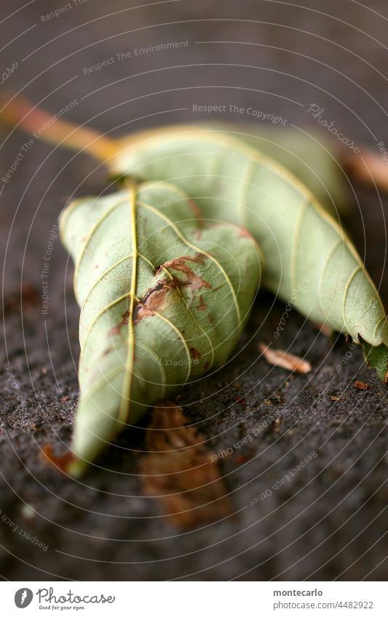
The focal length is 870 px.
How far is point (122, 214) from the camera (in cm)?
17.0
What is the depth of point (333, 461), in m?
0.146
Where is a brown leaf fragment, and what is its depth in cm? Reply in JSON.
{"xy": [181, 472], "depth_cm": 14.4}
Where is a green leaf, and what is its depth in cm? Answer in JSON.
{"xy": [150, 302], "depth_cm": 15.2}
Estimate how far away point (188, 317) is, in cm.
15.3
